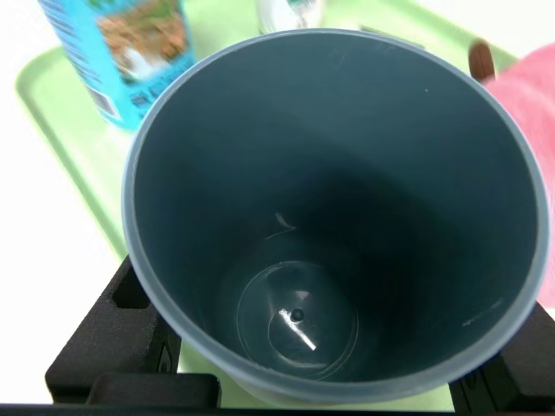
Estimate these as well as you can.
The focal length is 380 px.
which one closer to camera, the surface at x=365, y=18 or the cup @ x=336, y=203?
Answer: The cup @ x=336, y=203
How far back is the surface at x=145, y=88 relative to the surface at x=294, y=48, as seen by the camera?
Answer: About 3.6 inches
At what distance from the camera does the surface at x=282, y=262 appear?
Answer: About 6.9 inches
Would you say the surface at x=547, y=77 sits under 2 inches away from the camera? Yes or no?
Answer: No
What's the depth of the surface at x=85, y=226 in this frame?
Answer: About 8.0 inches
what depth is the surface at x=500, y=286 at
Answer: About 2.9 inches
